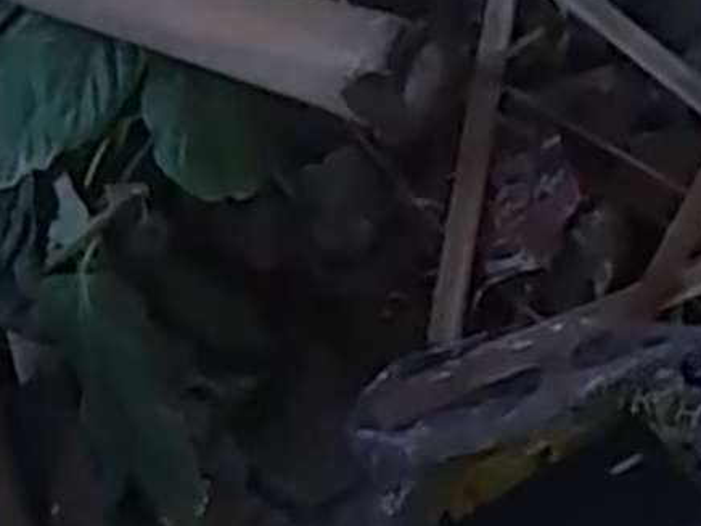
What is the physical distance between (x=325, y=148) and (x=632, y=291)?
0.768 feet

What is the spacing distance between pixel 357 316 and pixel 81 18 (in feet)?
0.90

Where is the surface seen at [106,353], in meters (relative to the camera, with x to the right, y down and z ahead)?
(-0.132, 0.049, 0.679)

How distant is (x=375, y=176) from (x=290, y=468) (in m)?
0.25

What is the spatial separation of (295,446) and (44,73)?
0.26 metres

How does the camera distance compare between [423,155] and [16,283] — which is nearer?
[16,283]

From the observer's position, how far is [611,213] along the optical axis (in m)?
0.89

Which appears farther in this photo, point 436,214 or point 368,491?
point 436,214

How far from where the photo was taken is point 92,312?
67.7 centimetres

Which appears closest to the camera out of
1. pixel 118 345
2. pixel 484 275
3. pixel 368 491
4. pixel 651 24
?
pixel 118 345

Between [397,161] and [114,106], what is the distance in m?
0.26

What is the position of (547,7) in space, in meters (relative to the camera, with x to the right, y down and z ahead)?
(0.151, -0.197, 1.004)

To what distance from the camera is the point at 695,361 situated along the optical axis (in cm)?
80.8

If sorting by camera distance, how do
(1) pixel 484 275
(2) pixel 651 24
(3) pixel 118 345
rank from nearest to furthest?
(3) pixel 118 345, (1) pixel 484 275, (2) pixel 651 24

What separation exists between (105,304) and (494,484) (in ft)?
0.91

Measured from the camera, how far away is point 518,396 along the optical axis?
30.42 inches

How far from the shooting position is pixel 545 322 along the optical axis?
2.798ft

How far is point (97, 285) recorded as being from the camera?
2.202 feet

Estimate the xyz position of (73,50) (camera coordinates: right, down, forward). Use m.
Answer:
(-0.160, -0.122, 0.732)

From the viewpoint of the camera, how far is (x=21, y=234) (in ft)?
2.33

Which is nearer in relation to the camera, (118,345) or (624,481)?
(118,345)

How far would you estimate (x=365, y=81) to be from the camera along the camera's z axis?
23.89 inches

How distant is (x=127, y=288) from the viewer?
674mm
